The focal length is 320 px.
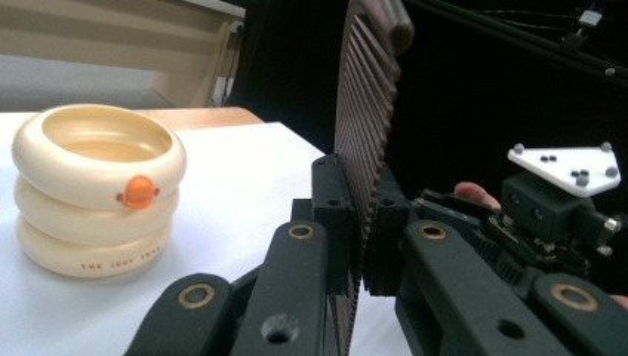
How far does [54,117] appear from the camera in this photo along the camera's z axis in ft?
0.710

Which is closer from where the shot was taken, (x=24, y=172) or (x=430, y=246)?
(x=430, y=246)

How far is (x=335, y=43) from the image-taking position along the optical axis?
1.270 m

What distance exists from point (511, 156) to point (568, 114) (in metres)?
0.932

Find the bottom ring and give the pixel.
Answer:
(119, 266)

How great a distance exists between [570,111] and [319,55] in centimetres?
88.1

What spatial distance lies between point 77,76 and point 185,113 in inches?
73.56

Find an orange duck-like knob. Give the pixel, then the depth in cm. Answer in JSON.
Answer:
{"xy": [138, 192], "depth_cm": 20.2}

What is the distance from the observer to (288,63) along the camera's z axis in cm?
141.4

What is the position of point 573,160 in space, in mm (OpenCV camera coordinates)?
(162, -11, 199)

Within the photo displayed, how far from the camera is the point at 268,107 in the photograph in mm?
1529

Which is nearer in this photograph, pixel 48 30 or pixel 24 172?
pixel 24 172

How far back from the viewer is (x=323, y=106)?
136.2 centimetres

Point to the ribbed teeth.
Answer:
[366,141]

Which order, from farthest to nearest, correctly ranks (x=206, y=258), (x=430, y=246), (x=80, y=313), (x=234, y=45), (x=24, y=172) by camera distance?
(x=234, y=45) > (x=206, y=258) > (x=80, y=313) > (x=24, y=172) > (x=430, y=246)

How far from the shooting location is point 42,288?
21.9 centimetres

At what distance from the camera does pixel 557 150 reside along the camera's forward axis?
0.685 feet

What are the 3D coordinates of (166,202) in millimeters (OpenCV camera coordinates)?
(-111, 18, 241)

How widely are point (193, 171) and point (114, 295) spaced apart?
0.621 ft

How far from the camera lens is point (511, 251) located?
0.700 ft
